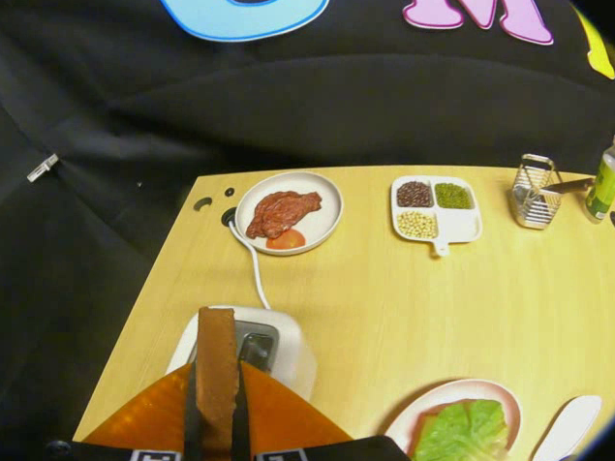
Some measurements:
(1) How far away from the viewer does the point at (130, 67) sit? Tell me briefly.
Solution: The point at (130, 67) has a depth from the camera of 50.3 cm.
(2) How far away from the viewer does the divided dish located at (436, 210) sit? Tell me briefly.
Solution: The divided dish located at (436, 210) has a depth from the camera of 53.2 cm.
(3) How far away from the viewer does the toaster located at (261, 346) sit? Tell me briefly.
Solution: The toaster located at (261, 346) has a depth from the camera of 26.5 cm.
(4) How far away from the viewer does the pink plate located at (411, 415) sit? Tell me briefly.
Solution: The pink plate located at (411, 415) has a depth from the camera of 31.6 cm.
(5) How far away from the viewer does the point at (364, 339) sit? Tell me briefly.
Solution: The point at (364, 339) has a depth from the camera of 41.9 cm.
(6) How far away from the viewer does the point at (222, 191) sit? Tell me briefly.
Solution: The point at (222, 191) has a depth from the camera of 71.1 cm.
